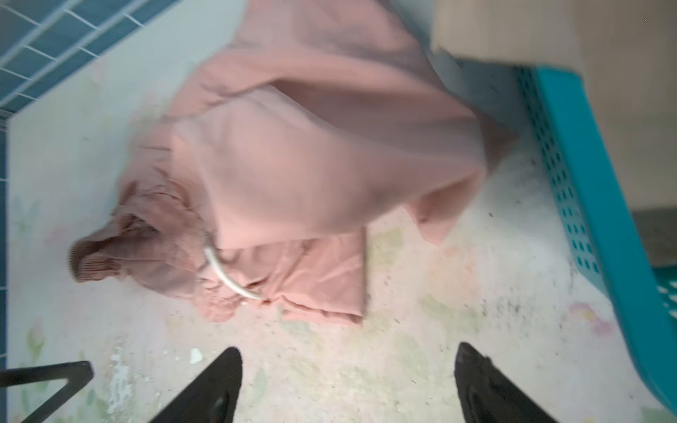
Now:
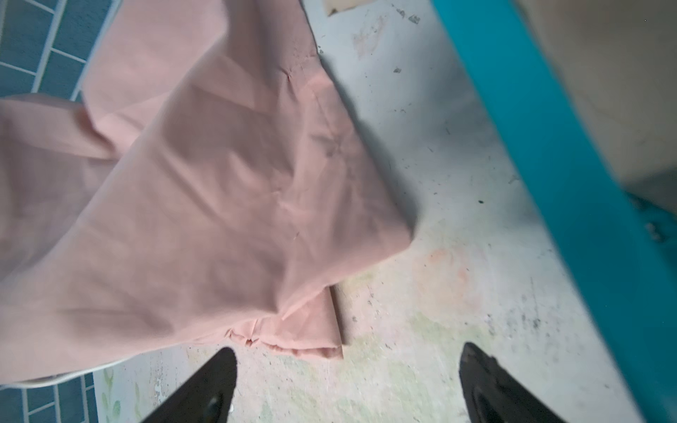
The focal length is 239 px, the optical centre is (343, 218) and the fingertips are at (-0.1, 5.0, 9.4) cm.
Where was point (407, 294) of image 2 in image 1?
[421, 279]
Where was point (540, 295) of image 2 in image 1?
[523, 288]
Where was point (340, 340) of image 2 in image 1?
[363, 311]
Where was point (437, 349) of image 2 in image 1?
[440, 324]
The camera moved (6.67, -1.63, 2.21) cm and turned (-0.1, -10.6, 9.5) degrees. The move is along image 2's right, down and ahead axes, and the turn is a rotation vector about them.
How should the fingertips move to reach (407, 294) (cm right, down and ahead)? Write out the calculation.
Same point in image 1: (421, 279)
Lens distortion: small
Corrected for the turn = (421, 279) rotated by (0.1, 10.6, -9.5) degrees = (484, 265)
Shift in x = 484 - 407 = 77 px
Pixels from centre = 484 - 343 = 141 px
Depth = (focal length · move right - pixels from centre · move ahead) / shift = (239 · 6.67 - 141 · 2.21) / 77 = (1594.13 - 311.61) / 77 = 1282.52 / 77 = 16.7 cm
Right of the camera ≈ 4.4 cm
Down from the camera ≈ 4.9 cm
Offset = (right, down, depth) - fingertips = (4.4, 4.9, 16.7) - (-0.1, 5.0, 9.4) = (4.5, -0.1, 7.3) cm
Would the fingertips close on that exact spot? no
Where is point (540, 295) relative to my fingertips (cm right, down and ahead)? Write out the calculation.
Same point in image 1: (523, 288)
Lens distortion: small
Corrected for the turn = (523, 288) rotated by (0.1, 10.6, -9.5) degrees = (616, 260)
Shift in x = 616 - 540 = 76 px
Pixels from centre = 616 - 343 = 273 px
Depth = (focal length · move right - pixels from centre · move ahead) / shift = (239 · 6.67 - 273 · 2.21) / 76 = (1594.13 - 603.33) / 76 = 990.8 / 76 = 13.0 cm
Right of the camera ≈ 10.7 cm
Down from the camera ≈ 3.9 cm
Offset = (right, down, depth) - fingertips = (10.7, 3.9, 13.0) - (-0.1, 5.0, 9.4) = (10.8, -1.1, 3.6) cm
Would the fingertips close on that exact spot? no
